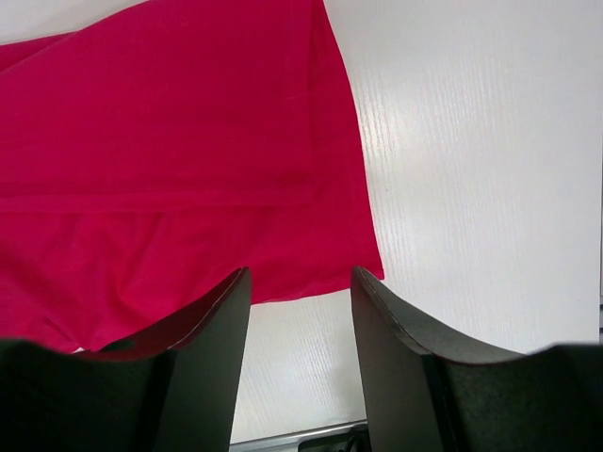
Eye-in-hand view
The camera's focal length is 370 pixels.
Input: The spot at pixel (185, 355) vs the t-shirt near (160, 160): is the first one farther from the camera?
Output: No
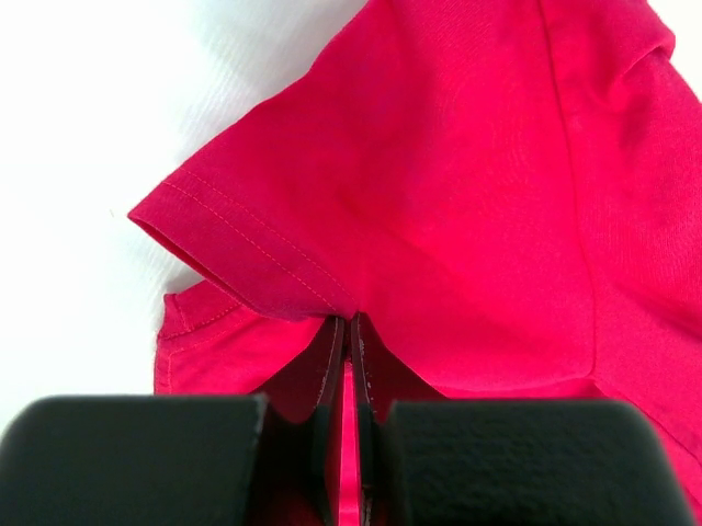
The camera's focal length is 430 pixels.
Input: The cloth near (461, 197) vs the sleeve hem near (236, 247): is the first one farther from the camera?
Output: Yes
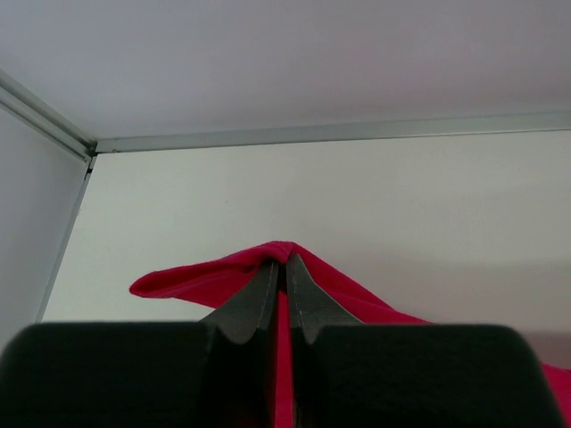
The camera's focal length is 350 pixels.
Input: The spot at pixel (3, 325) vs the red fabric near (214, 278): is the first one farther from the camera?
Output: Yes
